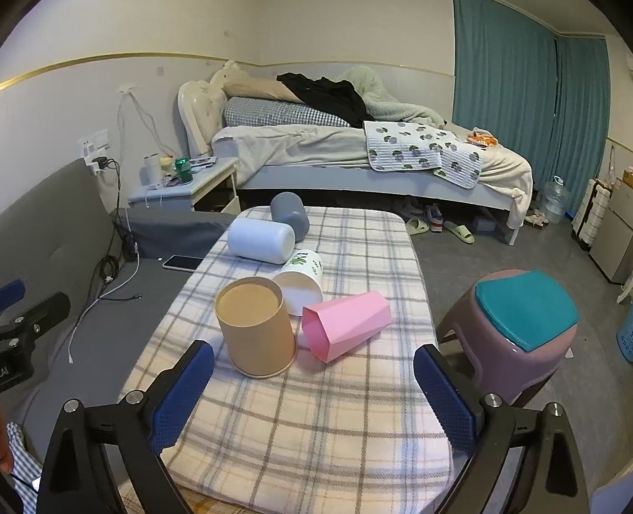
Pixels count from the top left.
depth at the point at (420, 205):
1584 millimetres
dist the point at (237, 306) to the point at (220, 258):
235 millimetres
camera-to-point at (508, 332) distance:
347 millimetres
